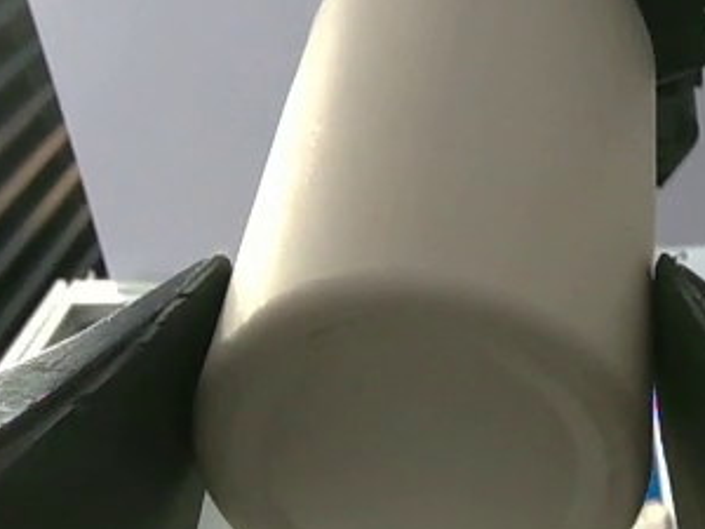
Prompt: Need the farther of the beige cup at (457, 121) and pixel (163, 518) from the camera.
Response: The beige cup at (457, 121)

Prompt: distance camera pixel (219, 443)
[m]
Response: 0.130 m

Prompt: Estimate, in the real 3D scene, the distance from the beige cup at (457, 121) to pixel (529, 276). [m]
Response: 0.031 m

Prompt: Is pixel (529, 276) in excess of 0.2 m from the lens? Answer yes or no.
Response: No

